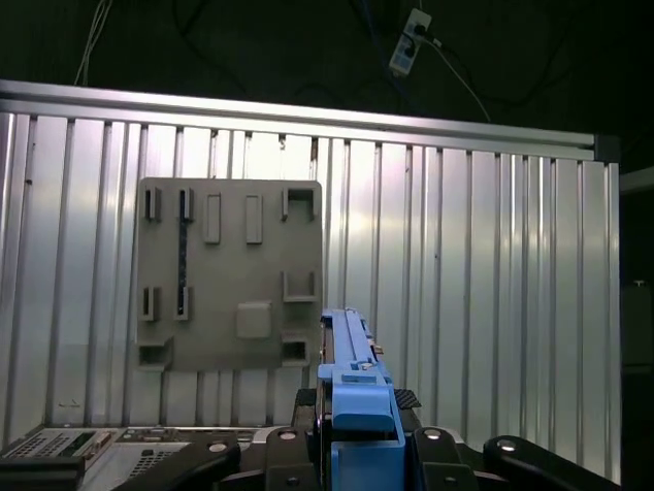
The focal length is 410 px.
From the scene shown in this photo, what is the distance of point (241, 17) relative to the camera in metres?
1.350

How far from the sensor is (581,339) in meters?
0.531

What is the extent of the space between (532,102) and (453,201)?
1.214m

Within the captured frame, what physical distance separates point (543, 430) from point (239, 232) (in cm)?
45.4

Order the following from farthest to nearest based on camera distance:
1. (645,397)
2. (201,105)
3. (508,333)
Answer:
(645,397)
(508,333)
(201,105)

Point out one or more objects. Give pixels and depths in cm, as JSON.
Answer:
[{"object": "grey holder", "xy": [230, 277], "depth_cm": 46.6}]

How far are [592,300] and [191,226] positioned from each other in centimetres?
52.1

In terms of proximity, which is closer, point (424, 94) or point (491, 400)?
point (491, 400)

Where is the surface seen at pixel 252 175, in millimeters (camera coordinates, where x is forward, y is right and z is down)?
(488, -89, -83)

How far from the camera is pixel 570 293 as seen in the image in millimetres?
534

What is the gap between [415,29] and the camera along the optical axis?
1411 mm

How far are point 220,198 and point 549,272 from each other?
42.7 cm

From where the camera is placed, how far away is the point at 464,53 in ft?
4.770

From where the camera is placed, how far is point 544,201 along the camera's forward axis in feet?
1.770

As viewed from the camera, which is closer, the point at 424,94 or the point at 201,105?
the point at 201,105

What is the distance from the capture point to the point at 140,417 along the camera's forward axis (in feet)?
1.472

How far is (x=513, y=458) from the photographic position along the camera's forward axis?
10.5cm

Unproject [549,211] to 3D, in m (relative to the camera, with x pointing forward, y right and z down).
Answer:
(0.539, 0.295, -0.044)
